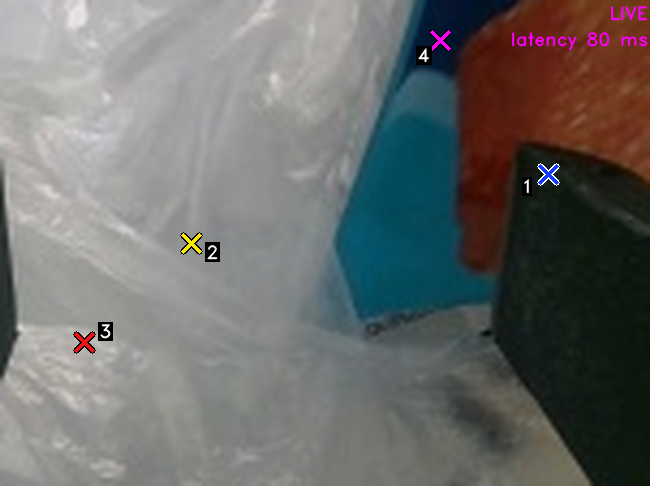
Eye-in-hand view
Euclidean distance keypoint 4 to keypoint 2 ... 9.9 centimetres
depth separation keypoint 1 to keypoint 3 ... 9.2 centimetres
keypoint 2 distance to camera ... 21.9 centimetres
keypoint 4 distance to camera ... 13.8 centimetres
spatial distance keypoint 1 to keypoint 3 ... 12.2 centimetres
